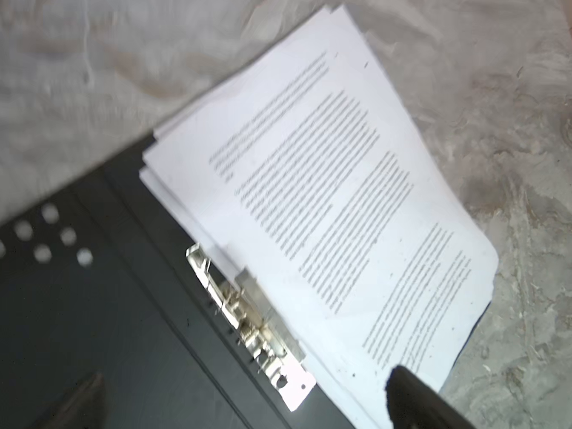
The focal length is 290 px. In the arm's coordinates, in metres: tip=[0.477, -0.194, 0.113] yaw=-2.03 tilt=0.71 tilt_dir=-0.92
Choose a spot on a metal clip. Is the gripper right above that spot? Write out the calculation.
Metal clip: at (244, 305)
Going straight down, the gripper lands at: (188, 327)
Gap right in the image ≈ 0.038 m
Gap up in the image ≈ 0.011 m
Image right, in the arm's axes = (cos(yaw), sin(yaw)) = (cos(-2.03), sin(-2.03)) = (-0.443, -0.896)
Image up, in the arm's axes = (-sin(yaw), cos(yaw)) = (0.896, -0.443)
Move = gap right × image right + gap up × image up = 0.038 × (-0.443, -0.896) + 0.011 × (0.896, -0.443) = (-0.007, -0.039) m
New position = tip + move = (0.477, -0.194) + (-0.007, -0.039) = (0.470, -0.233) m
Length of the move = √((-0.007)² + (-0.039)²) = 0.040 m
Lined up (within 0.02 m)? 0.040 ≥ 0.02, so no
